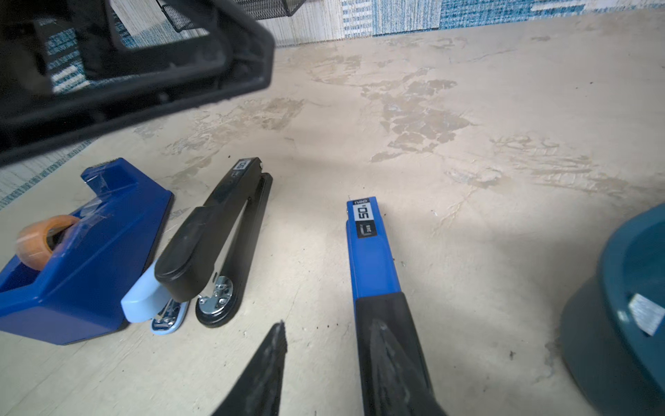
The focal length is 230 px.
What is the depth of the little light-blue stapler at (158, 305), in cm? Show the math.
Physical size ≈ 4.5 cm
Opposite edges: (134, 284), (180, 324)
Size in the image = √((180 - 134)² + (324 - 284)²) = 61 px
Distance = focal length × physical size / size in the image = 230 × 4.5 / 61 = 17.0 cm
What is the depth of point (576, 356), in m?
0.112
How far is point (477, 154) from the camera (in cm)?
22.9
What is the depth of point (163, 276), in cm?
14.5
